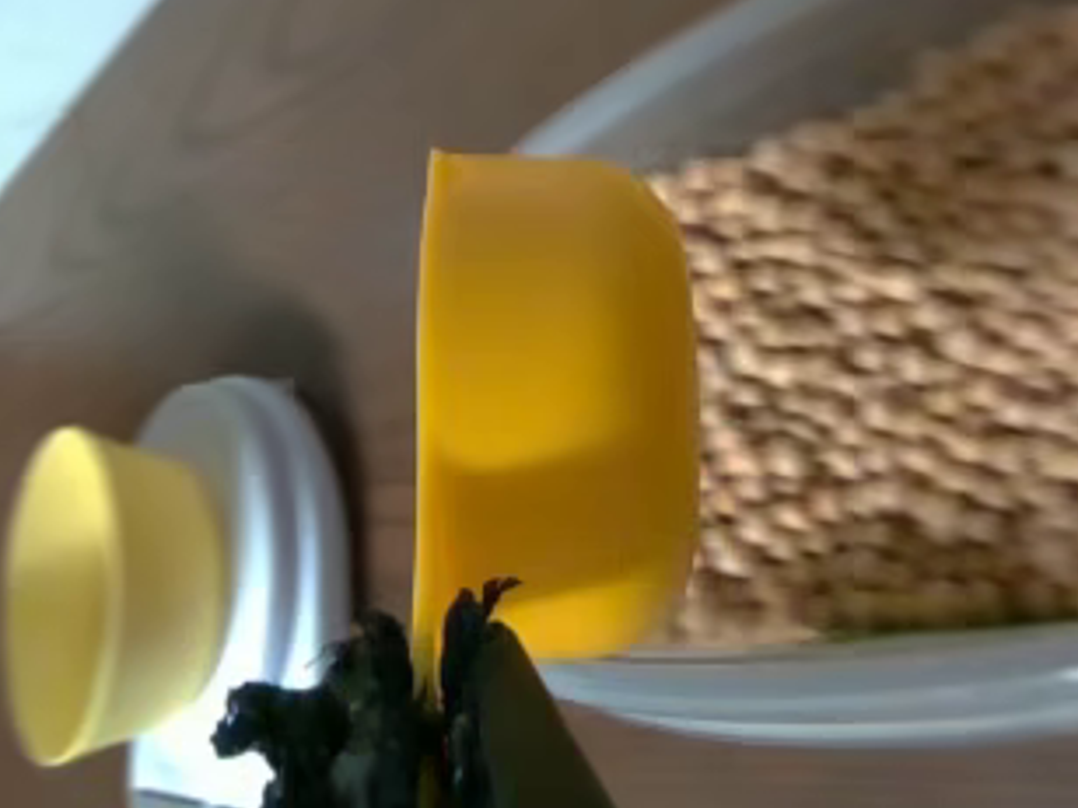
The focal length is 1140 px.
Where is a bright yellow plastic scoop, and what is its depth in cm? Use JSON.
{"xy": [558, 316], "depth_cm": 13.0}
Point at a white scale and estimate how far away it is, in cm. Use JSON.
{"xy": [232, 424], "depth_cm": 41.4}
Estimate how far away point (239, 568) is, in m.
0.396
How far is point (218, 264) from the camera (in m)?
0.535
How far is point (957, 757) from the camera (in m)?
0.222
